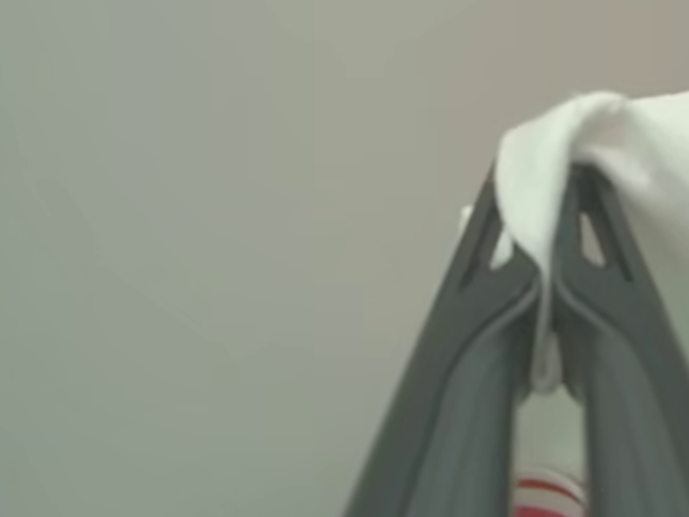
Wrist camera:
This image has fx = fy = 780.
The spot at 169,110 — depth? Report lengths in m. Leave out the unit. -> 0.351
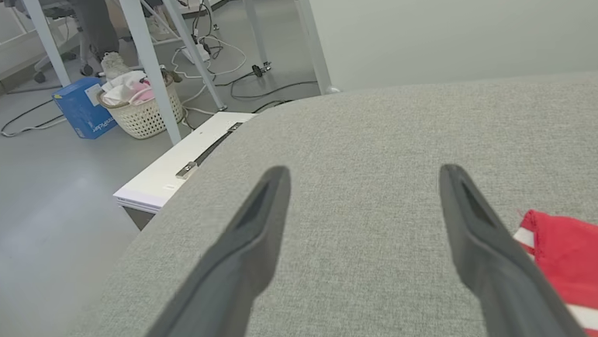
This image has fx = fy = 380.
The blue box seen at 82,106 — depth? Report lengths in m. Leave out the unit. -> 1.594
